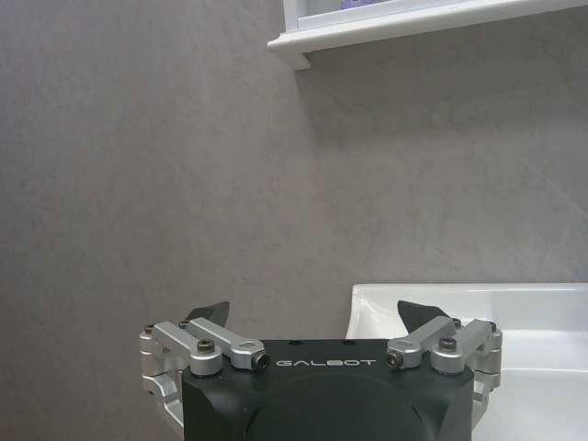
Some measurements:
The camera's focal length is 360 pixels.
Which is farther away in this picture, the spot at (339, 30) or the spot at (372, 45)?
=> spot at (372, 45)
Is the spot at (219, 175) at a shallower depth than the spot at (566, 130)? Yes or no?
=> no
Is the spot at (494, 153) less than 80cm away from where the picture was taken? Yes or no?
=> yes
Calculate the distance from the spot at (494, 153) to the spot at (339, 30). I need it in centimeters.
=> 29.0
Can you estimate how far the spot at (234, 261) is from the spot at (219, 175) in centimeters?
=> 15.9
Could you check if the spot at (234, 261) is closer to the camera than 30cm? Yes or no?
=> no
